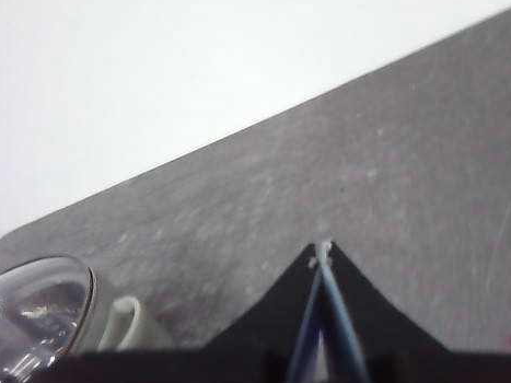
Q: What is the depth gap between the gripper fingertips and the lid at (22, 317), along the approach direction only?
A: Estimated 0.258 metres.
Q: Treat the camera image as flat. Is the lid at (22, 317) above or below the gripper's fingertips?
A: The lid at (22, 317) appears below the gripper's fingertips in the camera image.
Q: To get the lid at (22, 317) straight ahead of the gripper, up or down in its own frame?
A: Move down.
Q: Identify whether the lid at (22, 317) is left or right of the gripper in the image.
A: Looks like left.
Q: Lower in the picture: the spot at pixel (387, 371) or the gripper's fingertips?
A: In the picture, the spot at pixel (387, 371) appears lower than the gripper's fingertips.
